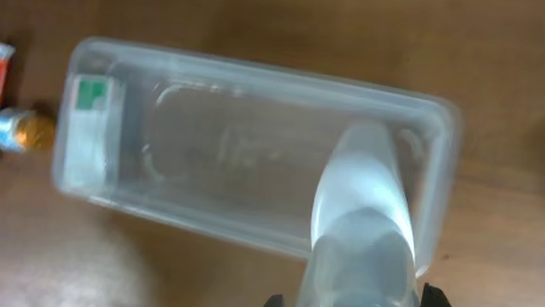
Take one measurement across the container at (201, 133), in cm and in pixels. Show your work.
Physical size ≈ 18.5 cm
Opposite edges: (238, 243), (270, 66)
Size in the image = √((270 - 238)² + (243 - 66)²) = 180 px
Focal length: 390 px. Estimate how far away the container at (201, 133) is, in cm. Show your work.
Depth = focal length · physical size / size in the image = 390 · 18.5 / 180 = 40.1 cm
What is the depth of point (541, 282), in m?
0.351
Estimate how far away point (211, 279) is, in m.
0.411
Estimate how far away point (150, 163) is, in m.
0.425
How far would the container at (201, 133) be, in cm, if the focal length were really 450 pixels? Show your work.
Depth = focal length · physical size / size in the image = 450 · 18.5 / 180 = 46.2 cm
